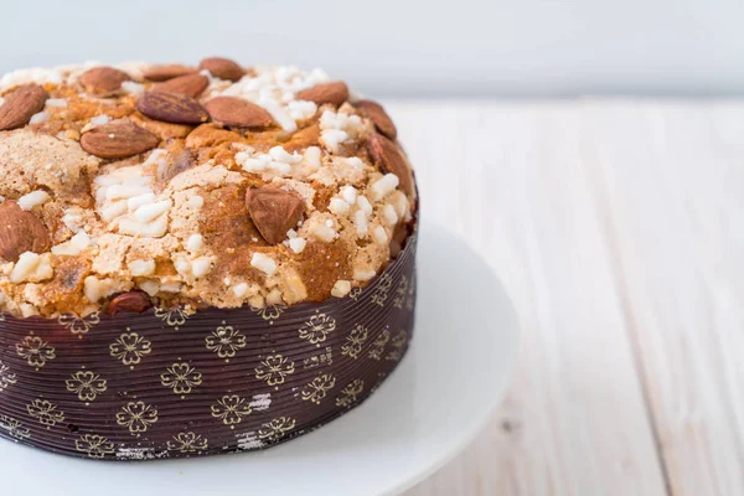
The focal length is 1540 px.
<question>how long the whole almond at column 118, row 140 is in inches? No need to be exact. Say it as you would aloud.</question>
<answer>one inch</answer>
